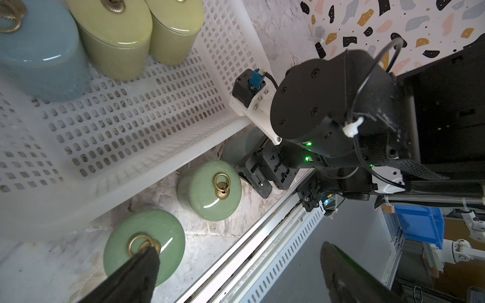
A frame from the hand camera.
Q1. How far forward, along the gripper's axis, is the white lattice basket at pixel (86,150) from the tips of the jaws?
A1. 0.146 metres

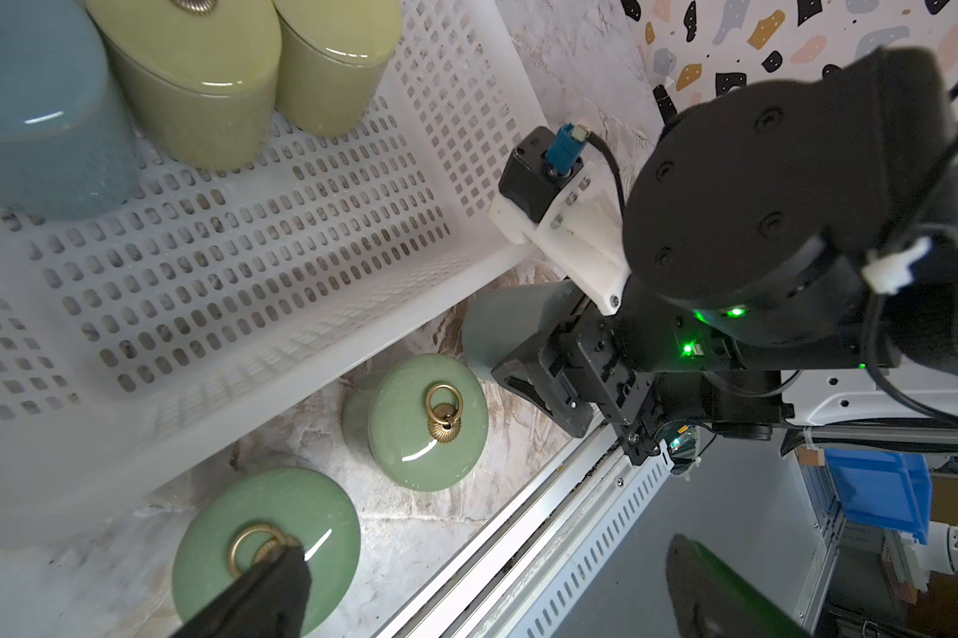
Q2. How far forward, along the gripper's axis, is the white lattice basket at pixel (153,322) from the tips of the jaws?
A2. 0.147 metres

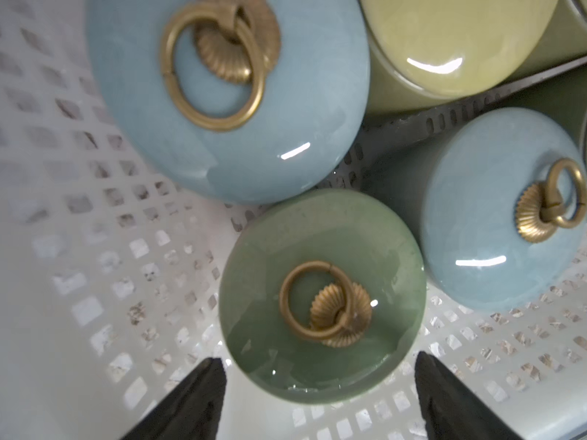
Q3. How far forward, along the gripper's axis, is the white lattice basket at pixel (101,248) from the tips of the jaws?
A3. 0.011 metres

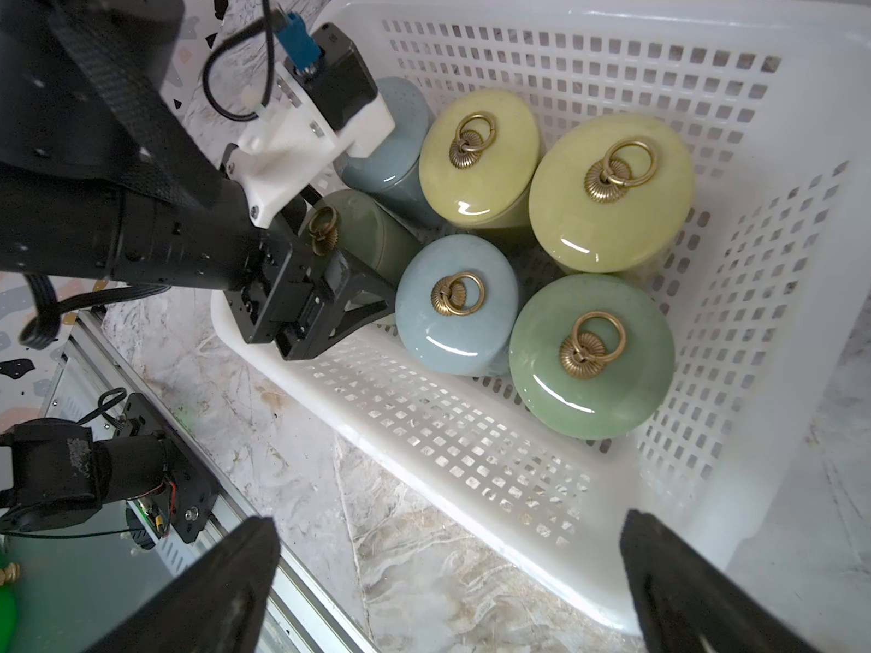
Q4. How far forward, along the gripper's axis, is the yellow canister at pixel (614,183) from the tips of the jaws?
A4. 0.128 metres

